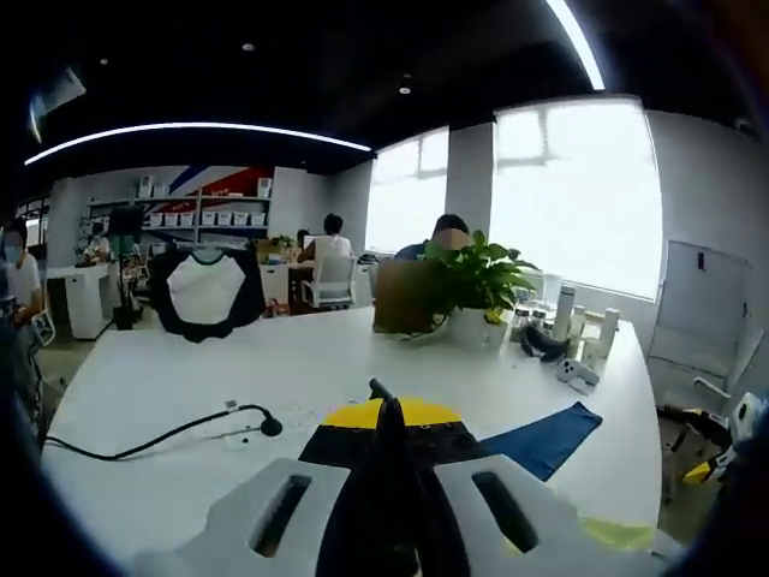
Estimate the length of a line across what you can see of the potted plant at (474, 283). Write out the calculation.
True size: about 33.5 cm
Opposite edges: (429, 243), (504, 309)
Size in the image = sqrt((504 - 429)^2 + (309 - 243)^2) = 100 px
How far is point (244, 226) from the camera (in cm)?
400.7
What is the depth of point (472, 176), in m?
2.544
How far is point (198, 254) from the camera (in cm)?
76.4
